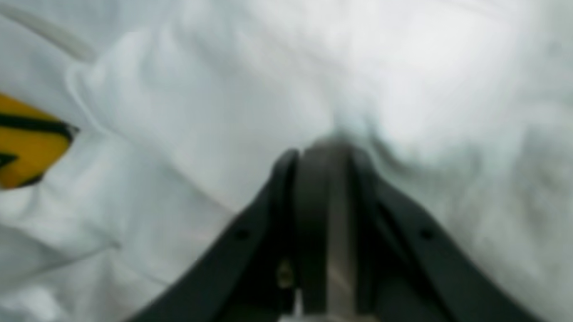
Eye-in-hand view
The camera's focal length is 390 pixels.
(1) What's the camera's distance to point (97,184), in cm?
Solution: The camera is 15.3 centimetres from point (97,184).
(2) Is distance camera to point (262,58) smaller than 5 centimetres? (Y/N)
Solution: N
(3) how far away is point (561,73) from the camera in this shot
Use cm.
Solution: 10.2 centimetres or so.
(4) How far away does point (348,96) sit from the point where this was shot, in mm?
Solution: The depth is 120 millimetres.
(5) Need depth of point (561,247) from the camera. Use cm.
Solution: Close to 9.5 centimetres.
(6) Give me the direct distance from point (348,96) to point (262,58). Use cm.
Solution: My estimate is 3.3 centimetres.
